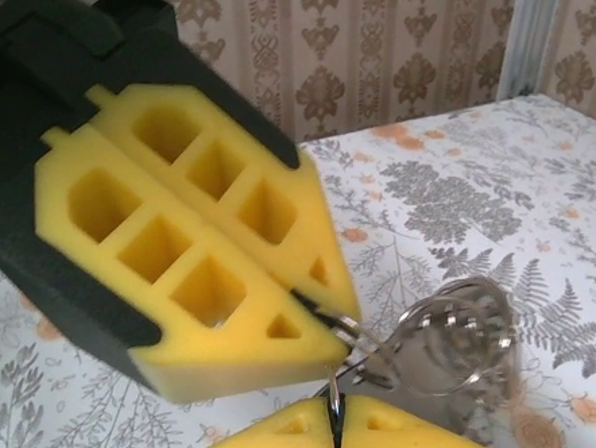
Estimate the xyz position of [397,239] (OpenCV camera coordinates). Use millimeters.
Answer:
(86, 13, 453)

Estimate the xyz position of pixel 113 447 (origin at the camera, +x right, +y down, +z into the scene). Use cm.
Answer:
(-10.5, 12.7, 30.4)

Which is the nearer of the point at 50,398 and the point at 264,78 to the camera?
the point at 50,398

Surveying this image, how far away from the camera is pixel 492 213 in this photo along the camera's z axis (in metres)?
0.48

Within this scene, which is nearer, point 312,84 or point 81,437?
point 81,437

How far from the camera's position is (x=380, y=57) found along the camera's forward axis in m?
0.68

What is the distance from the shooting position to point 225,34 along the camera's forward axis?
587 millimetres

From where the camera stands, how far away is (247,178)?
0.330ft

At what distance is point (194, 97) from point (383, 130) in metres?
0.55

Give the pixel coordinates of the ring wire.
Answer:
(359,347)

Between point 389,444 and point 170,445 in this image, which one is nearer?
point 389,444

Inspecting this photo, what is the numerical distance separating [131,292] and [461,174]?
49.7 cm

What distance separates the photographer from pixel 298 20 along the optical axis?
0.61m

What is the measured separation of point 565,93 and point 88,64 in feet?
2.53

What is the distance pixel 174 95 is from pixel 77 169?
0.076 ft

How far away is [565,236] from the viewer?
0.45m

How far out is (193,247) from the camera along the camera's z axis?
0.301 ft

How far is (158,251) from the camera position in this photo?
95mm
